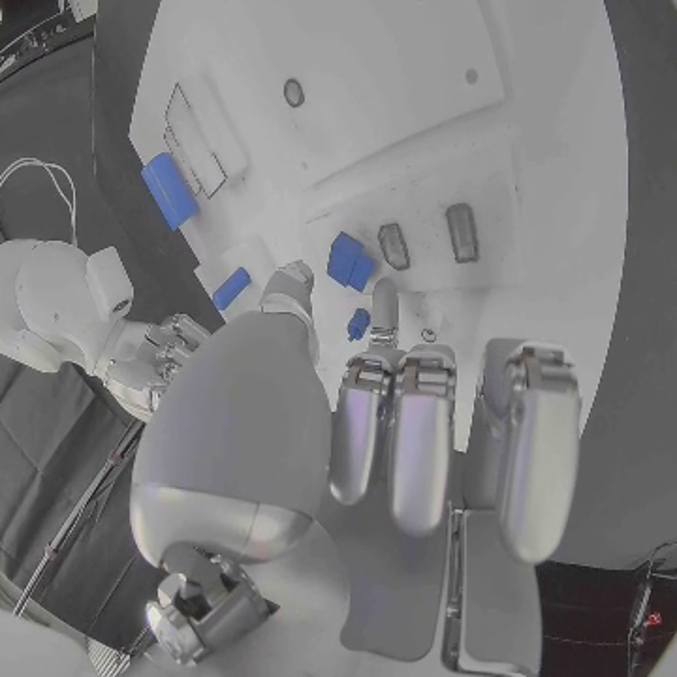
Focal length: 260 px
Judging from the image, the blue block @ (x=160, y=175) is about 5.9 centimetres long.
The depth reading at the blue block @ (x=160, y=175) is 20.9 centimetres.
